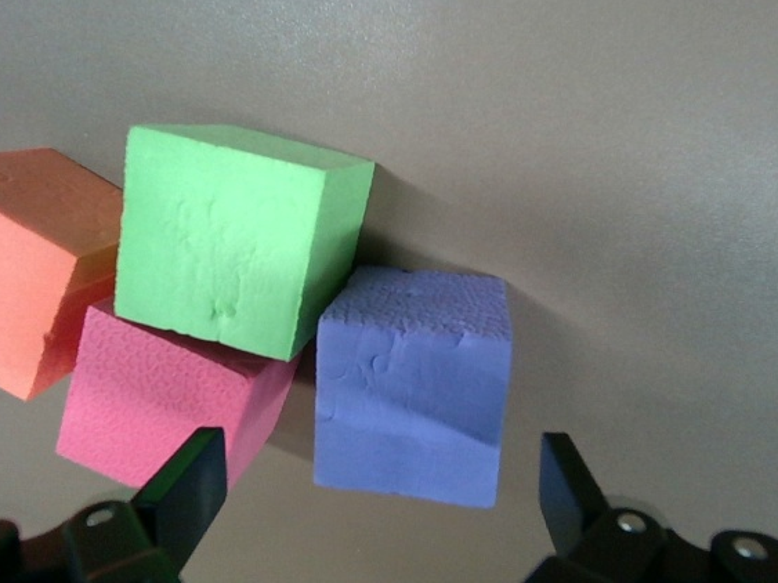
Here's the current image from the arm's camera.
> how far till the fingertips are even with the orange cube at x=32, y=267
0.4 in
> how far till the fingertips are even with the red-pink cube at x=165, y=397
0.4 in
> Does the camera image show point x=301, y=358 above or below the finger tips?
above
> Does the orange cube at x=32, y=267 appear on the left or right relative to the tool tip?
left
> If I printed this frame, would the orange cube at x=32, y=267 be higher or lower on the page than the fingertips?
higher
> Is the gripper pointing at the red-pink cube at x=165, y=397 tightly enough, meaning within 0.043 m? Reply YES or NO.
NO
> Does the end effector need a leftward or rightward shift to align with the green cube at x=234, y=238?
left
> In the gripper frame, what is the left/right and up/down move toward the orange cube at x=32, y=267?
left by 4.4 in, then up by 2.3 in
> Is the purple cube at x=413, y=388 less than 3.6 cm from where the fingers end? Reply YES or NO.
YES
